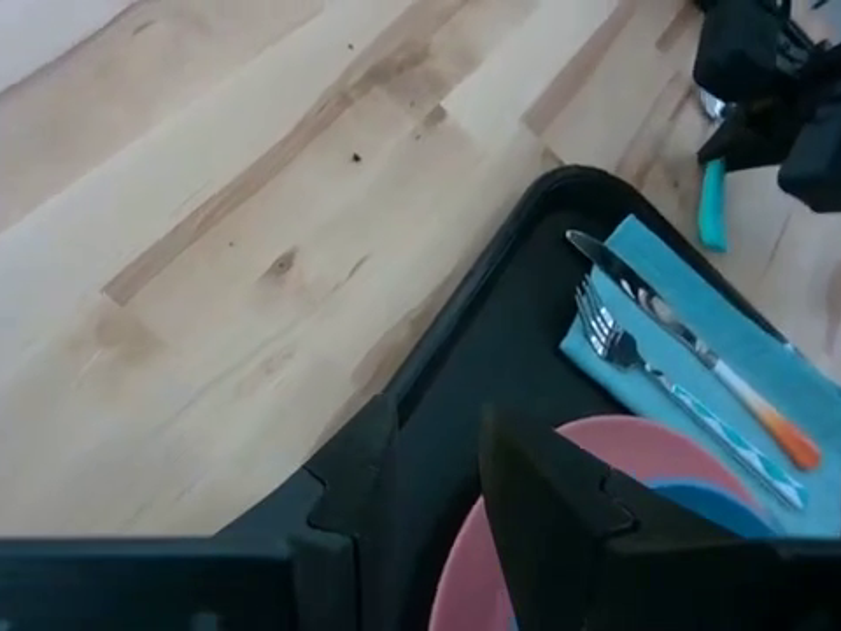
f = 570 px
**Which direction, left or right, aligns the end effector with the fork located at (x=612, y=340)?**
Right

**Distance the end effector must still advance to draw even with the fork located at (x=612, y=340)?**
22.5 centimetres

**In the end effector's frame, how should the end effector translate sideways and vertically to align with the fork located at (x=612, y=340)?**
12.5 centimetres right; 7.3 centimetres down

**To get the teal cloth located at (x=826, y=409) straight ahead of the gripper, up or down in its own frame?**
Down

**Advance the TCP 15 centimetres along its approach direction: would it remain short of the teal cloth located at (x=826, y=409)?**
Yes

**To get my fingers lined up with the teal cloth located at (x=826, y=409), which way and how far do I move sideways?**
29.8 centimetres right

